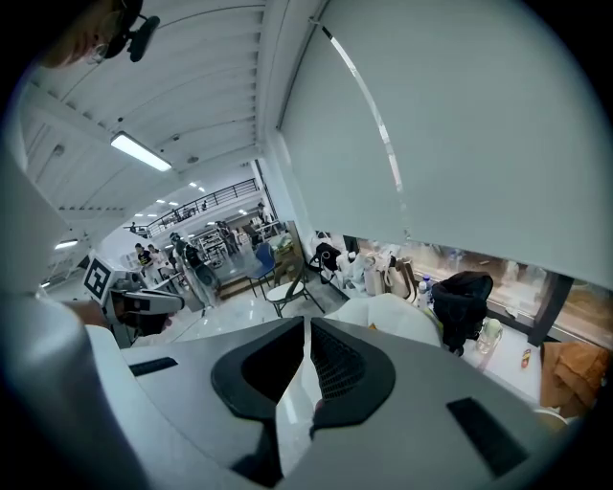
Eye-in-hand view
Work out which of the armchair at <395, 312> and the spot at <298, 211> is closer to the camera.
armchair at <395, 312>
Can you tell if the spot at <265, 235> is closer to the camera than the spot at <249, 345>?
No.
Measure the straight-line distance from the spot at <251, 310> to the armchair at <395, 312>. Use feet. Digits only.
6.5
The spot at <217, 161> and the spot at <323, 211>: which of them is farther from the lens?
spot at <217, 161>
